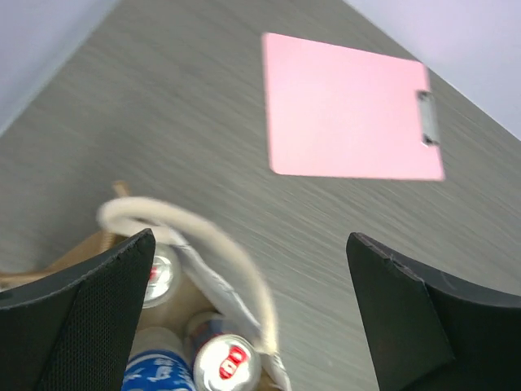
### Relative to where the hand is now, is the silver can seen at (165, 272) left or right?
left

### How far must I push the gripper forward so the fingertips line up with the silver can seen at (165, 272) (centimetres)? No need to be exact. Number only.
3

